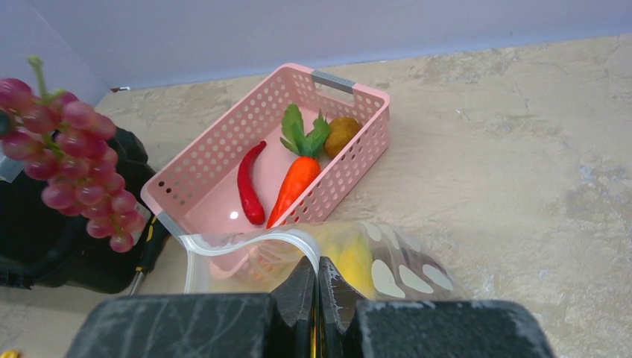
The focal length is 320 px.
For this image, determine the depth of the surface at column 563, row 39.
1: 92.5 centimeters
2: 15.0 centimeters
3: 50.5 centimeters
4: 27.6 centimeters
3: 50.5 centimeters
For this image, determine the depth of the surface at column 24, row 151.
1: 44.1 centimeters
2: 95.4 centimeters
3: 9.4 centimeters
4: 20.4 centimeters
4: 20.4 centimeters
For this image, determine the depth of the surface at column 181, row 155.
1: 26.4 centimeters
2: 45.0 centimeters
2: 45.0 centimeters
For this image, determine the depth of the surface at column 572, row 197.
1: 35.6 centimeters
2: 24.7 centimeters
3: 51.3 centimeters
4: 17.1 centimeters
1: 35.6 centimeters
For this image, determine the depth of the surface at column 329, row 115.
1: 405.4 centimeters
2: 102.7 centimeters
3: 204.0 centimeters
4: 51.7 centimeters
4: 51.7 centimeters
